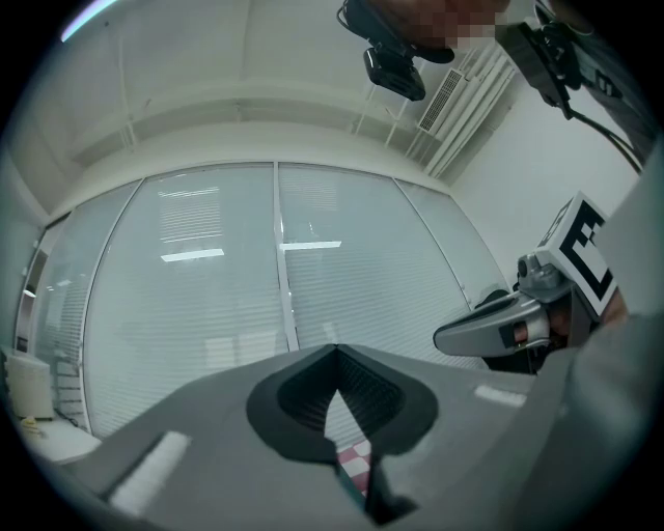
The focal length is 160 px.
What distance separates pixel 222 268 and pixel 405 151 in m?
2.818

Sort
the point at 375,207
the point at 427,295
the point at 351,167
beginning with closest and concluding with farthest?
1. the point at 427,295
2. the point at 375,207
3. the point at 351,167

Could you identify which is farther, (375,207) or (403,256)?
(375,207)

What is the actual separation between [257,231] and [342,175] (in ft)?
2.648

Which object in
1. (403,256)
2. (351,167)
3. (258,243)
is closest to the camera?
(258,243)

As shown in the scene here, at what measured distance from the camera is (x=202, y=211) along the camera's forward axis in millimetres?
630

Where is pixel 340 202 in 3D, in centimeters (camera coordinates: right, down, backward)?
(4.9, -38.4, -92.3)

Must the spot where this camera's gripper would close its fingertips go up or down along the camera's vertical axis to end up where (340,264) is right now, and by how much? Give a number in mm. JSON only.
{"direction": "up", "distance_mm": 53}

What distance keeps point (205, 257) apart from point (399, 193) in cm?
142.8

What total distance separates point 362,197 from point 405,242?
41.9 cm

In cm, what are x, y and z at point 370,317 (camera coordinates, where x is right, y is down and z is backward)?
(15.5, 21.7, -61.2)

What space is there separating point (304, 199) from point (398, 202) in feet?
2.456

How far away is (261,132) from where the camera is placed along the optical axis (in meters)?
1.207

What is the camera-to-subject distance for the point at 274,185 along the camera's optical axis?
847 mm

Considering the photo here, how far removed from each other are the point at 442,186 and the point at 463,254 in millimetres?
1351

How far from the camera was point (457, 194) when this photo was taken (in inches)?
71.53

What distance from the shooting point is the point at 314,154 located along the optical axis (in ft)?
3.868

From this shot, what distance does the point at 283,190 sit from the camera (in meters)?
0.851

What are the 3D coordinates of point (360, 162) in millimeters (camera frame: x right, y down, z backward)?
(263, -979, -1321)

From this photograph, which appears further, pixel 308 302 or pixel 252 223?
pixel 252 223

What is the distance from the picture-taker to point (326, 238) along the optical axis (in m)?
0.755

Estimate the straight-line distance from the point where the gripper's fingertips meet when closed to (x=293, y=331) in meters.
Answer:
0.456

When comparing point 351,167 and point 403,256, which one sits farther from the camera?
point 351,167

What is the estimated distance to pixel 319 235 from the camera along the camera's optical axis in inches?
29.48

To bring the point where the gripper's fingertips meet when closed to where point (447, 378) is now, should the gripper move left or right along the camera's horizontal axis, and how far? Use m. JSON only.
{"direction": "right", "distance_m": 0.044}

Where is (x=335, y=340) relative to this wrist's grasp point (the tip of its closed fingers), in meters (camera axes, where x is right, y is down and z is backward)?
(0.002, 0.221, -0.422)

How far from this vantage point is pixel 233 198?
2.369 ft
